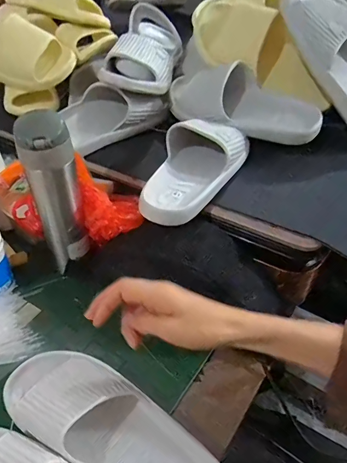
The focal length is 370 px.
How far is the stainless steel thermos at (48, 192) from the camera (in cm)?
49.0
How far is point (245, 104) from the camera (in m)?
0.543
